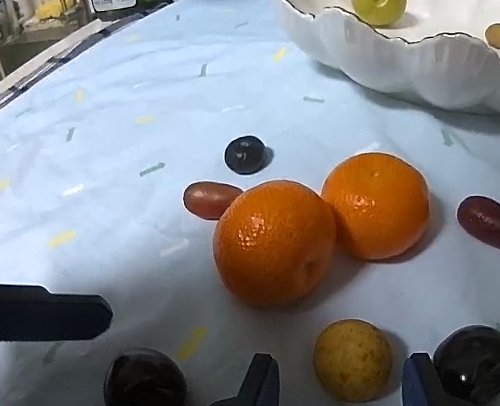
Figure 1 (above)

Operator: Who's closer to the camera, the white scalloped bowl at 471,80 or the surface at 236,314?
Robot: surface at 236,314
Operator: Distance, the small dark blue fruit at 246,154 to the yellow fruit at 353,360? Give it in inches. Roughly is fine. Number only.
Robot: 5
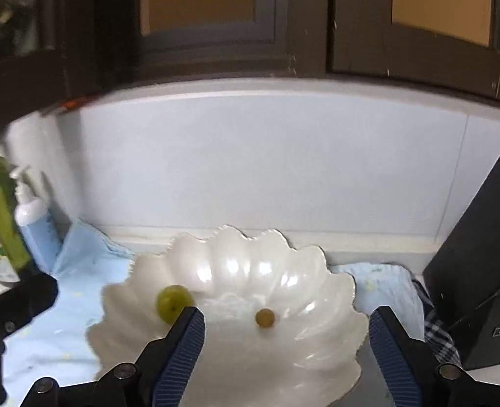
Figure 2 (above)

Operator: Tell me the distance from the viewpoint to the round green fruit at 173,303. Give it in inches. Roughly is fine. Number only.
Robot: 12
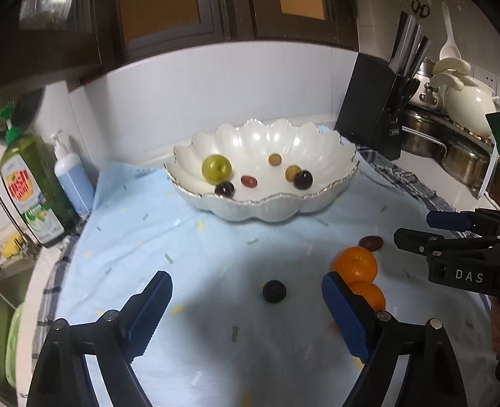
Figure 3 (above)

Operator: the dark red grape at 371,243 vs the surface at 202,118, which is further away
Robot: surface at 202,118
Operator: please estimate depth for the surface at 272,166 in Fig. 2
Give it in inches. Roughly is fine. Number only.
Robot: 14
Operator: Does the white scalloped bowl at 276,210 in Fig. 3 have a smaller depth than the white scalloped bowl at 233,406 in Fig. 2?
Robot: yes
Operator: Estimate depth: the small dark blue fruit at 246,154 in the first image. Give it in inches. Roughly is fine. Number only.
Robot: 9
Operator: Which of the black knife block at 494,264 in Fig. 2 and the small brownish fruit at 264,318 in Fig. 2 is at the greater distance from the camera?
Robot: small brownish fruit
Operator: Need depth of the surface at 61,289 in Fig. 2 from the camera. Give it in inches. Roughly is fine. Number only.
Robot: 16
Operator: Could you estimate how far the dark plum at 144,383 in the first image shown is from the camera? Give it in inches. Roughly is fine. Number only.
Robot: 5
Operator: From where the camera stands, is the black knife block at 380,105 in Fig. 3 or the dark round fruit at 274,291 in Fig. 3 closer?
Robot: dark round fruit
